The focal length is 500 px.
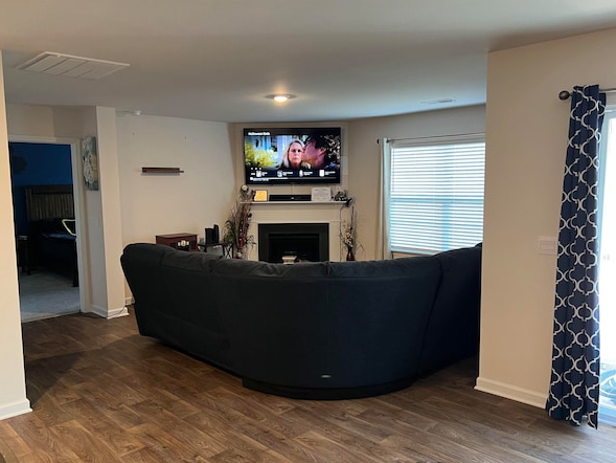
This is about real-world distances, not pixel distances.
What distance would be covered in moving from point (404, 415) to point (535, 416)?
84cm

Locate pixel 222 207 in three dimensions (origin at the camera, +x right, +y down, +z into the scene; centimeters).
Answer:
(-124, -34, 725)

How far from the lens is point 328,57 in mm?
3536

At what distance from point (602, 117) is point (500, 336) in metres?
1.57

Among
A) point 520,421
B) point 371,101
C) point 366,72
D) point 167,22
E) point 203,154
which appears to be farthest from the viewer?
point 203,154

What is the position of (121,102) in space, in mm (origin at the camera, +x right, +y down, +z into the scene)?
(-1967, -1365, 5287)

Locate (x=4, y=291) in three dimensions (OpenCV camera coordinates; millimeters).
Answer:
(-2027, 402, 3323)

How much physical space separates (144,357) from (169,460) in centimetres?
177

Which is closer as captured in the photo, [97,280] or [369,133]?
[97,280]

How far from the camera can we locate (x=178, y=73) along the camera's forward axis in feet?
13.0

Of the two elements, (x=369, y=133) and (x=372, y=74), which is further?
(x=369, y=133)

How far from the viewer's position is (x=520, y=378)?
11.4 ft

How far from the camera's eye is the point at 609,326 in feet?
10.4

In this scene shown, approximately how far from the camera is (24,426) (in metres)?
3.18

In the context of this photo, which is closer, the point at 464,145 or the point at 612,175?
the point at 612,175

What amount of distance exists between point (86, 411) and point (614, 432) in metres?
3.36

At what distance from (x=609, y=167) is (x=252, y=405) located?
8.94 feet

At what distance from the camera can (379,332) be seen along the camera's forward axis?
341 centimetres

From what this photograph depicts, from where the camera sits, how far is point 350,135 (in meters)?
7.30

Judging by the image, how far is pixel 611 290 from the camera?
316 cm

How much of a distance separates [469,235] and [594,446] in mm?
3659

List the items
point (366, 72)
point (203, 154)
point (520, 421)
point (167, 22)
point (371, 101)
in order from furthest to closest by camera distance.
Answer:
point (203, 154) > point (371, 101) > point (366, 72) > point (520, 421) > point (167, 22)

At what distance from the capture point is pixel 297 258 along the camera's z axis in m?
7.46
